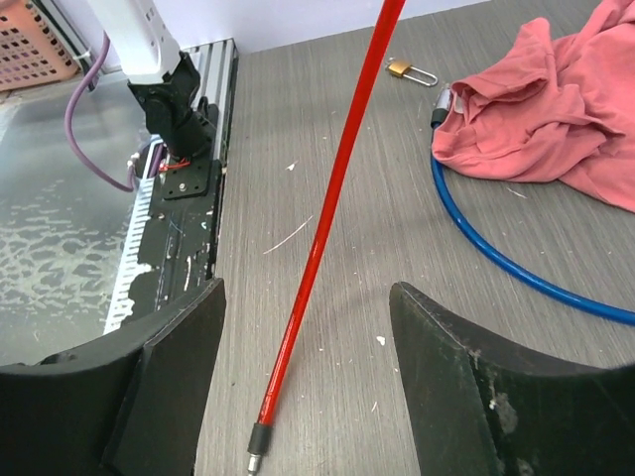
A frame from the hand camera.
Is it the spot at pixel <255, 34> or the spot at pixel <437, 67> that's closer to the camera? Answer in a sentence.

Weighing the spot at pixel <255, 34> against the spot at pixel <437, 67> for camera distance, the nearer is the spot at pixel <437, 67>.

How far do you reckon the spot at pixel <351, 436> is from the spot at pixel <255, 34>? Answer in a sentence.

The estimated distance from the spot at pixel <255, 34> to the spot at pixel <351, 436> is 29.4 inches.

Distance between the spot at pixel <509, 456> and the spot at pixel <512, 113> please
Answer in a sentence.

The vector from the spot at pixel <509, 456> to the spot at pixel <512, 113> has a length of 21.3 inches.

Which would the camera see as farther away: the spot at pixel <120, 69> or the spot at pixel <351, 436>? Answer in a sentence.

Looking at the spot at pixel <120, 69> and the spot at pixel <351, 436>, the one further back is the spot at pixel <120, 69>.

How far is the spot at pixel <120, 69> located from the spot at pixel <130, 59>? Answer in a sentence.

distance from the spot at pixel <120, 69> to the spot at pixel <130, 59> is roughly 16.6 inches

